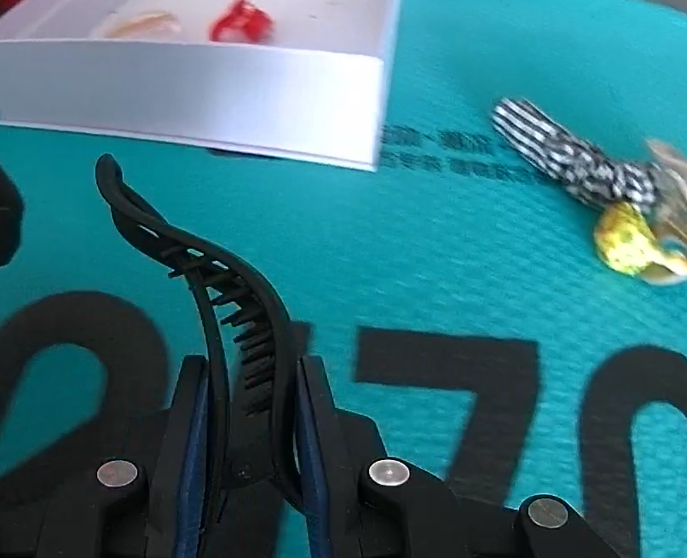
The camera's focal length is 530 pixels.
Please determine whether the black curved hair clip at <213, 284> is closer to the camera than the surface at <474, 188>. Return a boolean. true
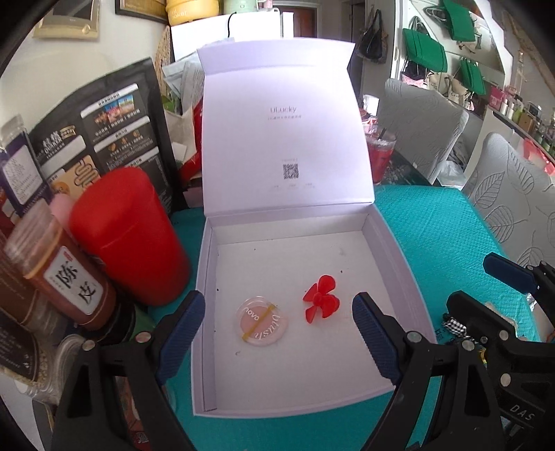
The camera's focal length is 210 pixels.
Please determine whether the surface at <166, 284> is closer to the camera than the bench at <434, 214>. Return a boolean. true
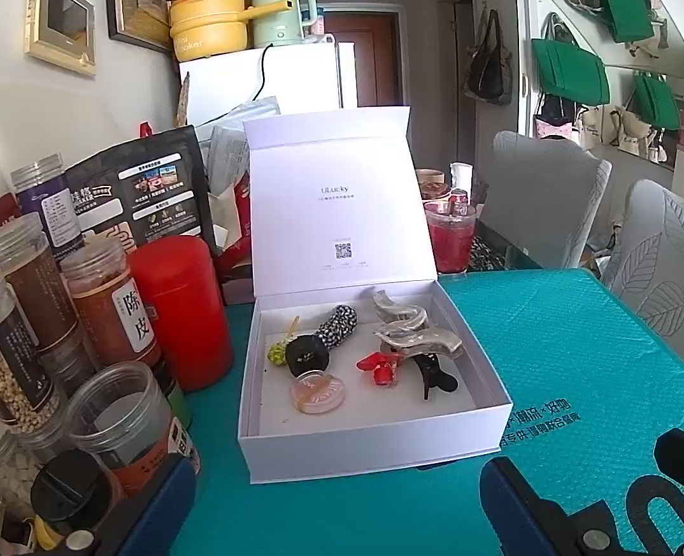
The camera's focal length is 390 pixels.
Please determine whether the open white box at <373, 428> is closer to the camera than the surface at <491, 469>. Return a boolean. false
